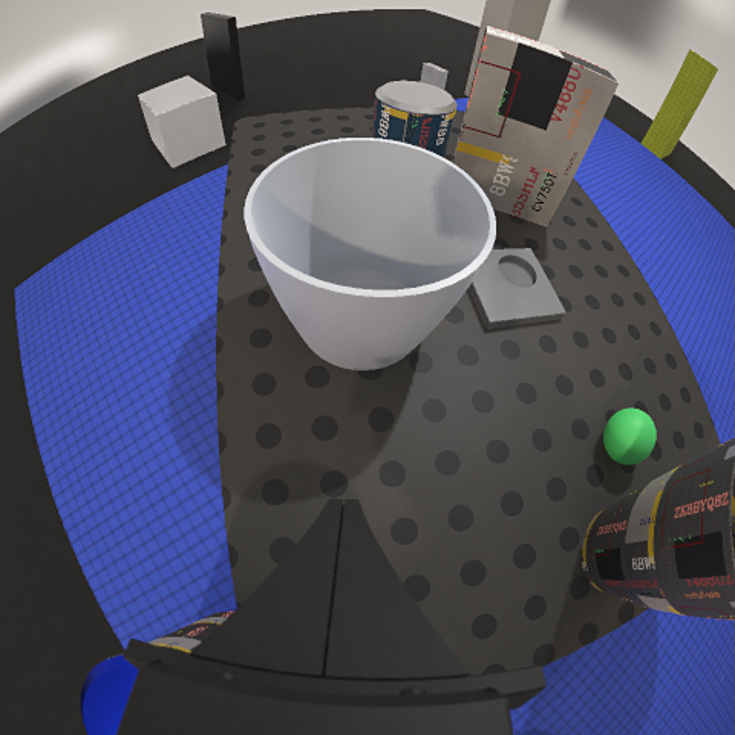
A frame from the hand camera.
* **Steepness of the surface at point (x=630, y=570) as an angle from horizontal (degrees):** 83
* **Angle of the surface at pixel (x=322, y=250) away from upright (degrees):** 13
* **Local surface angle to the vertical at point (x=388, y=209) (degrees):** 11
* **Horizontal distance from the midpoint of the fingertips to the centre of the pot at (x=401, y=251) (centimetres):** 15.8
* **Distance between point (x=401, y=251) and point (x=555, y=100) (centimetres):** 19.6
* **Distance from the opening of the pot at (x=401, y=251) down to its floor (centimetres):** 11.0
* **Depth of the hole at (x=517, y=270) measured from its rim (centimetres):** 0.8
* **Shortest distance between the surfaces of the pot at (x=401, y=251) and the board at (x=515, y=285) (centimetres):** 4.4
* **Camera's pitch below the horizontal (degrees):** 63
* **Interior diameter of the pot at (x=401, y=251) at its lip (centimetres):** 13.0
